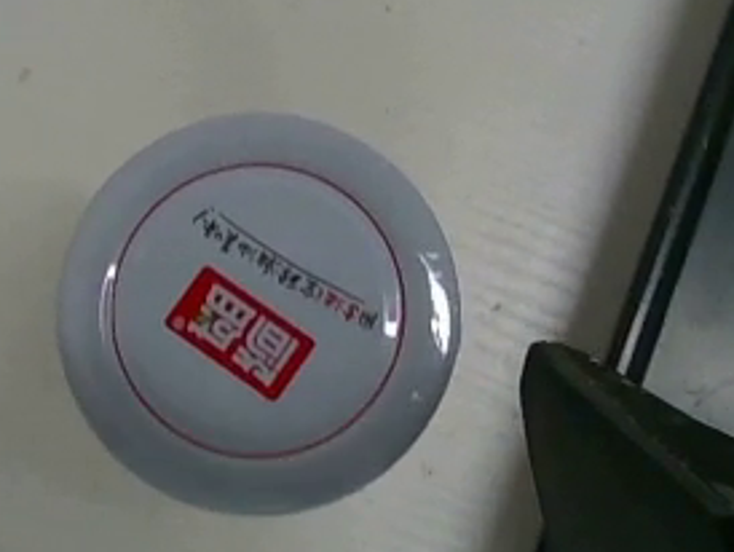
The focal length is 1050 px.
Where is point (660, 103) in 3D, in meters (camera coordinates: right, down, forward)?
(0.073, -0.043, 0.266)

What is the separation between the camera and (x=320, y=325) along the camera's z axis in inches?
6.16

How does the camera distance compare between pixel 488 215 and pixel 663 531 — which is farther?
pixel 488 215

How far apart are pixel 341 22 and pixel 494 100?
1.69 inches

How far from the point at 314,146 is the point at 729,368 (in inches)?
5.72

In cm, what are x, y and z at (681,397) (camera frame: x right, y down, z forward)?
(7.5, 2.9, 25.9)

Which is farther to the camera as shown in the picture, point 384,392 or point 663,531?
point 384,392

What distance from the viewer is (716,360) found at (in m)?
0.260

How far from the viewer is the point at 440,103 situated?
0.859 feet

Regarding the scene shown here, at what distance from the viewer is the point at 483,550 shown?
0.251m

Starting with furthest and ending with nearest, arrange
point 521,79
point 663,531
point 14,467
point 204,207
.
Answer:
1. point 521,79
2. point 14,467
3. point 204,207
4. point 663,531

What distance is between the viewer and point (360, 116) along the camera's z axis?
0.852 ft

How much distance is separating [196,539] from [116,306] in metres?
0.108

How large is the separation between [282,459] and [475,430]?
10.7 cm

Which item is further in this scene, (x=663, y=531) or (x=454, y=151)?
(x=454, y=151)

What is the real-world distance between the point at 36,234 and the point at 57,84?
0.125ft

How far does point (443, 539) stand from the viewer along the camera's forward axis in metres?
0.251

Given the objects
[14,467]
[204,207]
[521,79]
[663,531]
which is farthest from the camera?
[521,79]

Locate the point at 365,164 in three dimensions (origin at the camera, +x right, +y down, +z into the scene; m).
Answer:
(0.000, -0.017, 0.160)

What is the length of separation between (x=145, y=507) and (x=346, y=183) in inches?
4.76

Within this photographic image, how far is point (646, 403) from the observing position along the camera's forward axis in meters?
0.118

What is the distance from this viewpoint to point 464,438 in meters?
0.254

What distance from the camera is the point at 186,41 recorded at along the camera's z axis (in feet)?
0.847
